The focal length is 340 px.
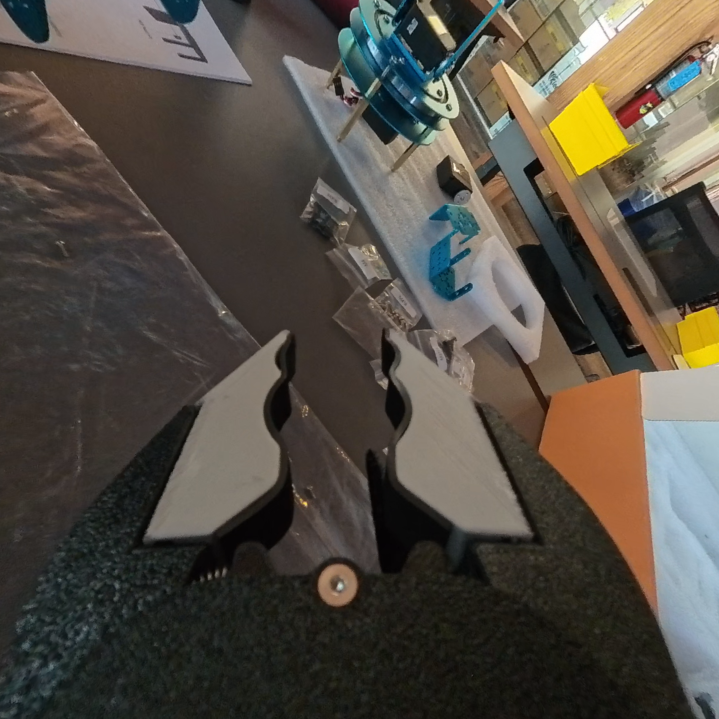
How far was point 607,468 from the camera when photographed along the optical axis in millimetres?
279

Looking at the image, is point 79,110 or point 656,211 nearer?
point 79,110

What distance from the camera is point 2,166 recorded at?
14.5 cm

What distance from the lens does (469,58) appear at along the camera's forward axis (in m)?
3.611

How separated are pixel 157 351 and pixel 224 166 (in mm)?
145

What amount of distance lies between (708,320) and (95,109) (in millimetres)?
1583

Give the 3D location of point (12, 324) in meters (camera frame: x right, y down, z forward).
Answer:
(-0.138, -0.014, 0.127)

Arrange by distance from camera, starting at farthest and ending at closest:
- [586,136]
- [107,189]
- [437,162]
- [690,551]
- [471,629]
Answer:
[586,136], [437,162], [690,551], [107,189], [471,629]

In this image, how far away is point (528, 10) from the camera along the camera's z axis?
3283 millimetres

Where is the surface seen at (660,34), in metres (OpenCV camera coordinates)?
(1.409, -1.532, 1.733)

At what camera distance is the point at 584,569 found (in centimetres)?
5.8

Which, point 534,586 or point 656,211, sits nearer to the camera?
point 534,586

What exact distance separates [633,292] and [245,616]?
1201mm

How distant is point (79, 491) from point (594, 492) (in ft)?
1.060

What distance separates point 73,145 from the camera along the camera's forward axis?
0.168 meters

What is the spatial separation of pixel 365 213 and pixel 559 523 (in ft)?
0.983

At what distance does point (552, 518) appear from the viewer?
0.066 m

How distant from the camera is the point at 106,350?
0.474 feet

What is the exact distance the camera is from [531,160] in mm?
1062

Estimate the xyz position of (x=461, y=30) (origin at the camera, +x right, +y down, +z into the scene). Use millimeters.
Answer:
(488, -1600, 1730)

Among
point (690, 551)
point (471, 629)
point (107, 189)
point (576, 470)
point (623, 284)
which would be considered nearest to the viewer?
point (471, 629)

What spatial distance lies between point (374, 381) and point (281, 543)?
0.120 m
